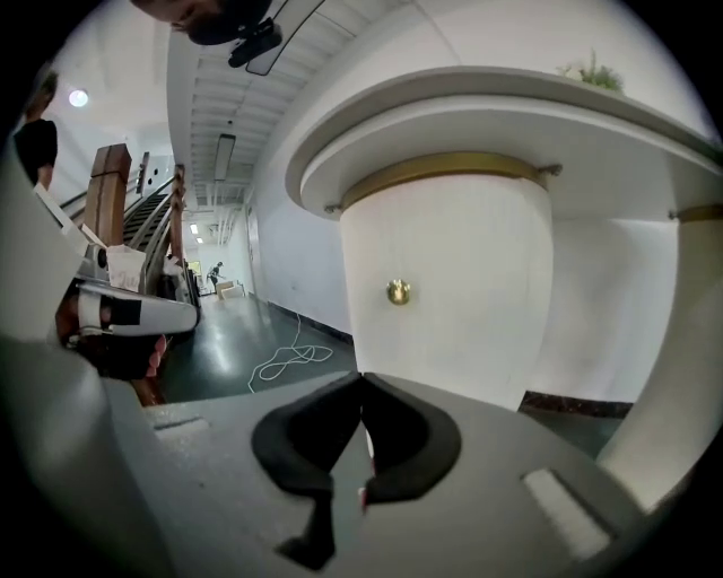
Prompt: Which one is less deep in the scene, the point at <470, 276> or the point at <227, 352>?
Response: the point at <470, 276>

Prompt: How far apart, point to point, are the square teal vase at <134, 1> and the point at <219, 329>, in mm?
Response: no square teal vase in view

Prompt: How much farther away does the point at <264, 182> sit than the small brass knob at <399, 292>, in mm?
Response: ~1784 mm

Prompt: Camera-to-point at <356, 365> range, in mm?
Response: ~959 mm

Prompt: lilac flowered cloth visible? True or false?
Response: false

